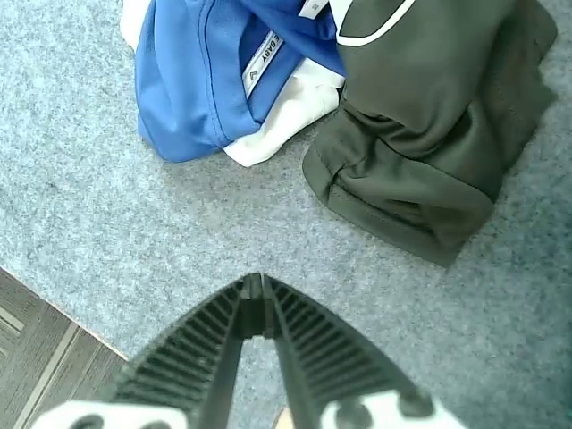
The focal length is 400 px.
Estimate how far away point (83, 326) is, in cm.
29.2
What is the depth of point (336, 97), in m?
0.25
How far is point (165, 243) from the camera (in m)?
0.28
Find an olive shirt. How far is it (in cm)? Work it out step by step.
Position in the image: (428, 134)
Edges: (343, 91), (524, 142)
Size in pixels = √((524 − 343)² + (142 − 91)²) = 188 px
Real size ≈ 10.6 cm
Distance from the camera = focal length × real size / size in pixels = 400 × 10.6 / 188 = 22.6 cm
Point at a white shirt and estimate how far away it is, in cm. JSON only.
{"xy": [286, 115], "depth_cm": 24.3}
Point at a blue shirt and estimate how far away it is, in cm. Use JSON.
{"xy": [192, 79], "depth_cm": 22.8}
